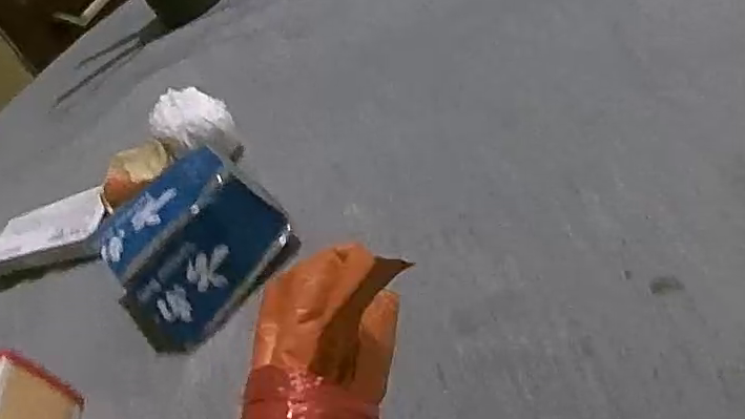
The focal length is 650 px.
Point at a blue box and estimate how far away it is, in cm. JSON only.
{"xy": [203, 233], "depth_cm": 25.6}
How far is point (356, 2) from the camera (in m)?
0.40
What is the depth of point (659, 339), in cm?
16.8
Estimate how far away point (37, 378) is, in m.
0.26
